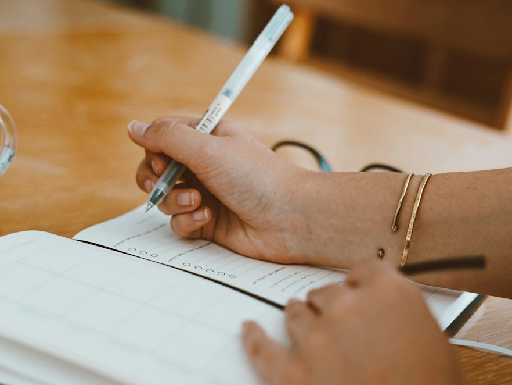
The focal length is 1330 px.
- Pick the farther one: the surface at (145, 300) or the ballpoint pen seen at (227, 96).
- the ballpoint pen seen at (227, 96)
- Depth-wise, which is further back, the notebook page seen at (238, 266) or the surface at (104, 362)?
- the notebook page seen at (238, 266)
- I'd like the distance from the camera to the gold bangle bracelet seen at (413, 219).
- 69.9 cm
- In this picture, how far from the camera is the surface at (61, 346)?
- 56.4 cm
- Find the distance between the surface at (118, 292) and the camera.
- 60.9 cm
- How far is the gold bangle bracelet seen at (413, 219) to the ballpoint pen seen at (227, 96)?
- 12.7 cm
